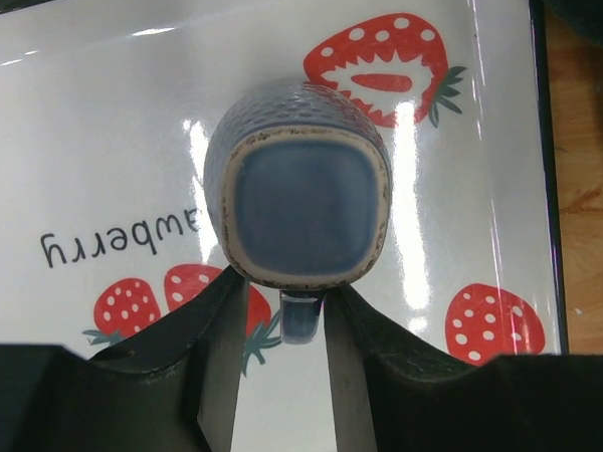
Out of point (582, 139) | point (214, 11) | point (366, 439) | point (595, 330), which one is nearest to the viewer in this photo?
point (366, 439)

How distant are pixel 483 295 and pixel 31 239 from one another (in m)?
0.216

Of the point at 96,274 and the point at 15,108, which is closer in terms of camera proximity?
the point at 15,108

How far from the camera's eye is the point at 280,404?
8.80 inches

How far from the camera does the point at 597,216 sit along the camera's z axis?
0.210 m

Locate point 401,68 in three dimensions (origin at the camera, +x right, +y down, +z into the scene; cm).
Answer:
(4.2, -6.7, 18.5)

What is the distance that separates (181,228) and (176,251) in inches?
0.45

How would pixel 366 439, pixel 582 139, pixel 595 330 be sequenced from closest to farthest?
pixel 366 439
pixel 582 139
pixel 595 330

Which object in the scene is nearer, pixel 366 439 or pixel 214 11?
pixel 366 439

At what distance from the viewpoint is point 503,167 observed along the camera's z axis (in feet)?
0.643

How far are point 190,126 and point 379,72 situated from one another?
3.30 inches

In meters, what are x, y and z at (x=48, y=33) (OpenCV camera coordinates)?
(-0.103, -0.078, 0.171)

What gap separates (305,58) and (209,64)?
40 millimetres

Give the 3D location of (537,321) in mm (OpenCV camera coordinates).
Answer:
(113, 46, 212)

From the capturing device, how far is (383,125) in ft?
0.625

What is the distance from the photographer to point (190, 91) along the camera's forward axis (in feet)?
0.598

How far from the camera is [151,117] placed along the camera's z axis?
184 millimetres

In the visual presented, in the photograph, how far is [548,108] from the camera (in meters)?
0.180

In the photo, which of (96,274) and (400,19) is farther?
(96,274)

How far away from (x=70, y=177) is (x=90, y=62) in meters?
0.050

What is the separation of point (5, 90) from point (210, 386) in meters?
0.168

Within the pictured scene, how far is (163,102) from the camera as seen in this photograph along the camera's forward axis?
183 millimetres

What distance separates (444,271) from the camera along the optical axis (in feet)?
0.687
